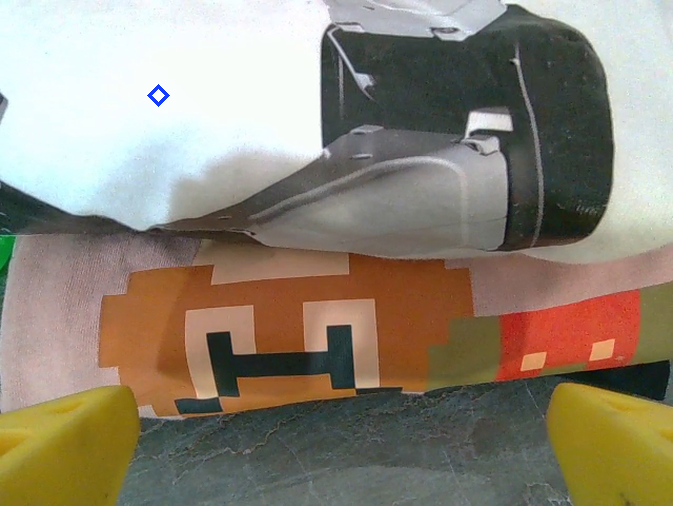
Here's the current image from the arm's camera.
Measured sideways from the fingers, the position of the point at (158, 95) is 4 cm to the left.
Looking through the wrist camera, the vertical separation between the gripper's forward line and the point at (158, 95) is 6 cm up.
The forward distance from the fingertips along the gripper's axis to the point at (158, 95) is 3 cm.
